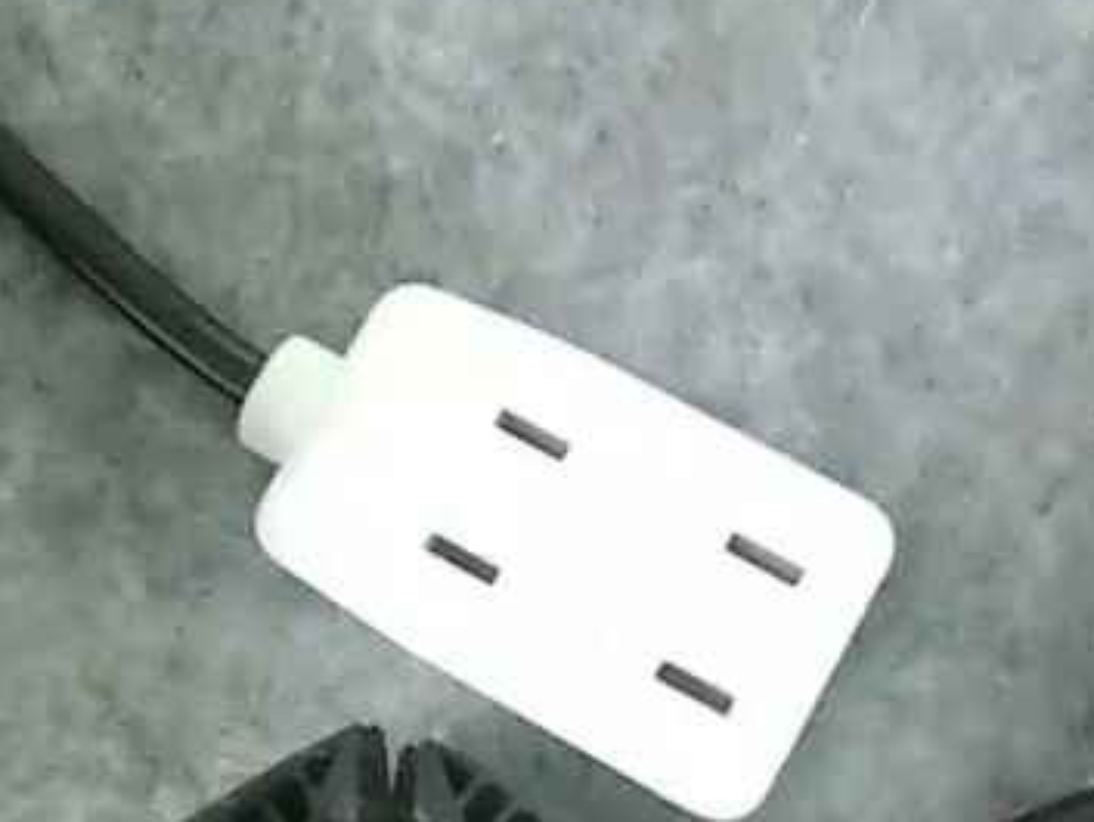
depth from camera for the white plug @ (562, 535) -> About 5.1 in
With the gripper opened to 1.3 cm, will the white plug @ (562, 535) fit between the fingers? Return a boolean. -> False
